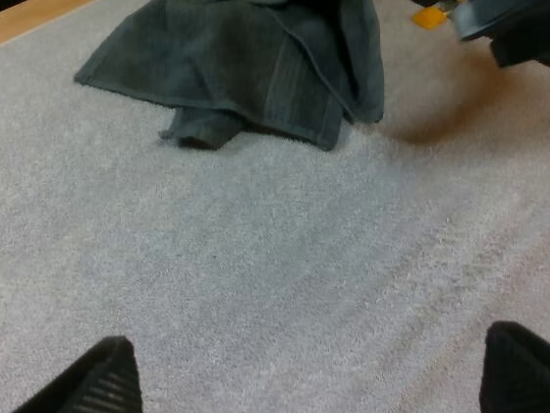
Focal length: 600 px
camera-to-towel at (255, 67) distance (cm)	55.4
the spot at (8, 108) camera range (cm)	54.5
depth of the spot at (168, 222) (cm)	46.8
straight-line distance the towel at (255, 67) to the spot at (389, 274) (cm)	23.3
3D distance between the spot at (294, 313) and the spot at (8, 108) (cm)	32.4
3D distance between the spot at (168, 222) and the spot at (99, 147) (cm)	10.6
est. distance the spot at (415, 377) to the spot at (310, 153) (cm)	21.8
